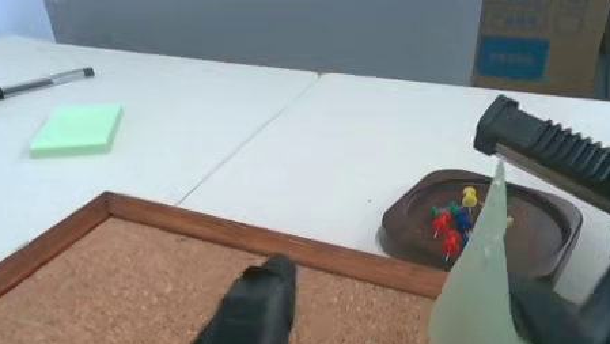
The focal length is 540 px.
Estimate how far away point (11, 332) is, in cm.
20.8
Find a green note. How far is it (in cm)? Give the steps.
Position in the image: (78, 129)
Edge pixels: (37, 134), (117, 127)
Size in pixels = sqrt((117 - 37)^2 + (134 - 127)^2) = 80 px
Physical size ≈ 5.6 cm
Distance = focal length * physical size / size in pixels = 540 * 5.6 / 80 = 37.8 cm
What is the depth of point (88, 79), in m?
0.509
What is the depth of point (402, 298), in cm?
22.6
